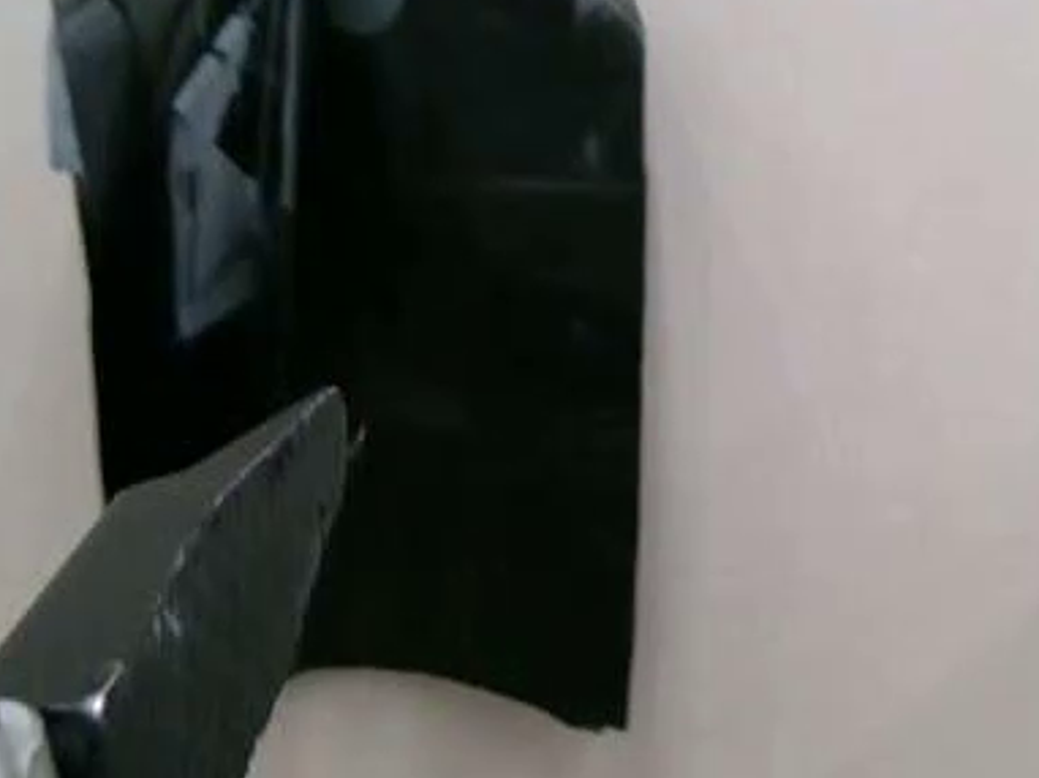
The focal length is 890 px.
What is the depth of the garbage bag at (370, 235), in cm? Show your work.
True span ≈ 26.7 cm
Opposite edges: (85, 235), (643, 235)
Span in the image = 643 - 85 = 558 px
Distance = focal length · true span / span in the image = 890 · 26.7 / 558 = 42.6 cm
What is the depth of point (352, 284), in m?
0.467
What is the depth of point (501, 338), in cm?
47.3
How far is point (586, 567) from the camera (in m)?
0.515
